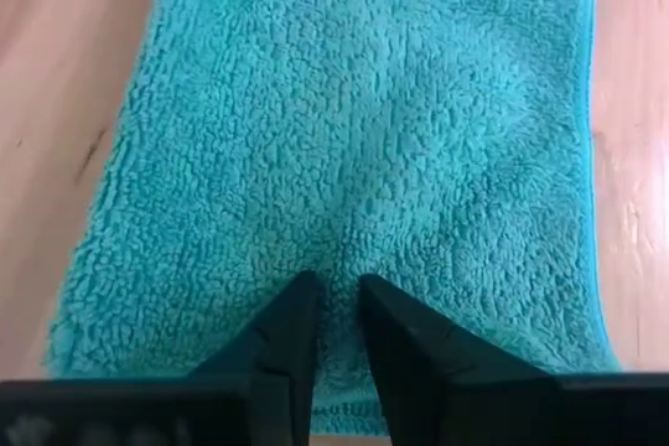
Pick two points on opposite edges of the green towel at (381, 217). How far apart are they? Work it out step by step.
Physical size ≈ 13.2 cm
Endpoints: (89, 217), (594, 217)
Size in pixels = 594 - 89 = 505 px
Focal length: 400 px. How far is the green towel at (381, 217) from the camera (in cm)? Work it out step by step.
Depth = focal length * physical size / size in pixels = 400 * 13.2 / 505 = 10.5 cm
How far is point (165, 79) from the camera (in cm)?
10.8
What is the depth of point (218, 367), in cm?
6.0
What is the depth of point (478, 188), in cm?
10.8
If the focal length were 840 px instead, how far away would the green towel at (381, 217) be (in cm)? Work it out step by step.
Depth = focal length * physical size / size in pixels = 840 * 13.2 / 505 = 22.0 cm
